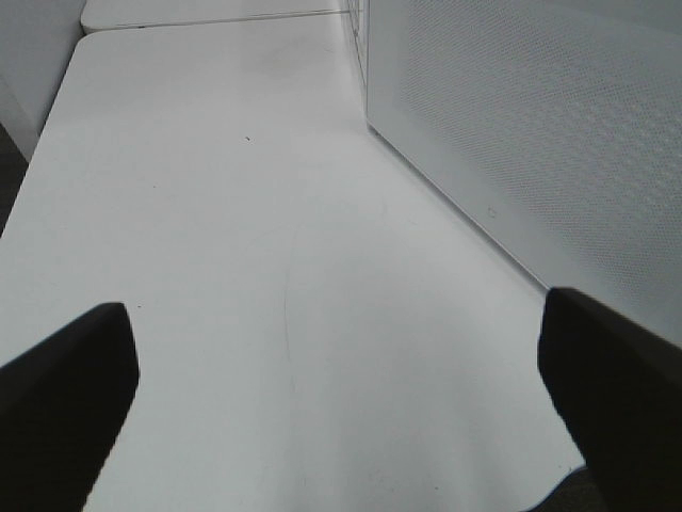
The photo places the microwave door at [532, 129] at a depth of 34.4cm.
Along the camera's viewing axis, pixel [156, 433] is 35.2cm out.
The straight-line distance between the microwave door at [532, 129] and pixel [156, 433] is 31.8cm.
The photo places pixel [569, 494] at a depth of 32.2cm.
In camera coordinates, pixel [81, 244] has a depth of 45.6cm.
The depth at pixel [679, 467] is 8.0cm.
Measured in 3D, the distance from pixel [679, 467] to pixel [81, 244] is 46.5cm.
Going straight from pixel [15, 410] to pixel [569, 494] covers 33.5cm.
